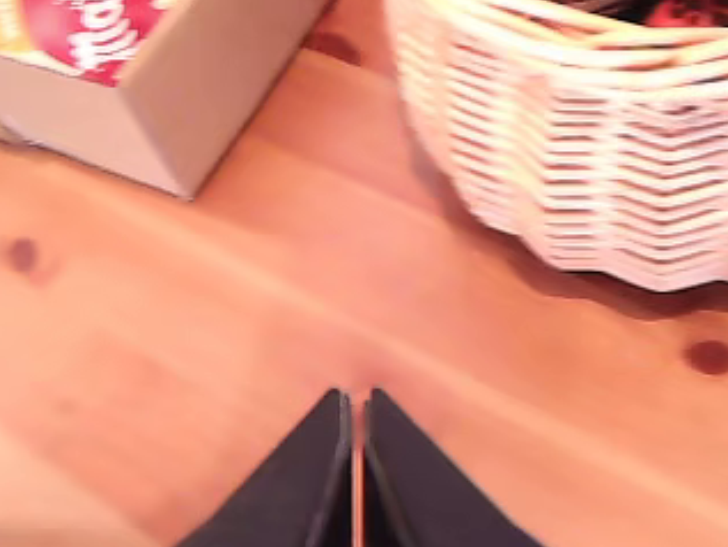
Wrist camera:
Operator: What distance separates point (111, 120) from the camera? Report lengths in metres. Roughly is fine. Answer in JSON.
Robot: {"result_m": 0.35}
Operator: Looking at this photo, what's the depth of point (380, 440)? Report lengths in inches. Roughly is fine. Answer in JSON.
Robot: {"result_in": 5}
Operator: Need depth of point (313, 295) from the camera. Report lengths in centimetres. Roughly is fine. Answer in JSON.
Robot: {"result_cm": 36}
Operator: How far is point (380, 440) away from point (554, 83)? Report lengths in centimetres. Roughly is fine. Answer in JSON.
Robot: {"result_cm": 15}
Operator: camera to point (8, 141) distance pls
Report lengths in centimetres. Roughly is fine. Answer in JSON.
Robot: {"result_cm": 42}
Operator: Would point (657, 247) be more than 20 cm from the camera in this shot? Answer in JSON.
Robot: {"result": true}
